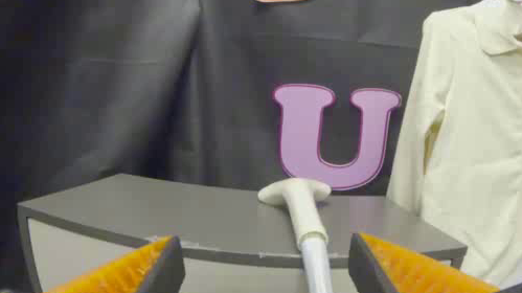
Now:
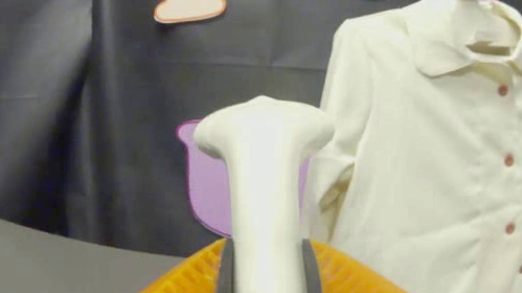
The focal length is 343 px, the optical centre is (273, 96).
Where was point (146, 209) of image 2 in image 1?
[241, 164]
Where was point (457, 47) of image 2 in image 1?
[507, 36]
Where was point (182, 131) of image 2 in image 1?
[278, 94]
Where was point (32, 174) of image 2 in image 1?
[151, 129]
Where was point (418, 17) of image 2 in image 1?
[482, 13]
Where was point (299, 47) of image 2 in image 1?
[376, 27]
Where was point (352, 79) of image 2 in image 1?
[440, 53]
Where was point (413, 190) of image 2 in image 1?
[480, 132]
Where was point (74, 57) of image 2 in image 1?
[185, 28]
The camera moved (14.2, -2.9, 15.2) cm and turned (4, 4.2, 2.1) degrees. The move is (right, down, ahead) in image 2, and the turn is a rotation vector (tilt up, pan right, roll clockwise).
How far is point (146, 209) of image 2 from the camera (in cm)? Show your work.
In image 1: (241, 164)
Lens distortion: too large to triangulate
Depth by eye ≈ 68.3 cm
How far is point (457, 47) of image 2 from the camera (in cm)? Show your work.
In image 1: (507, 36)
Lens distortion: too large to triangulate
Depth by eye ≈ 36.7 cm
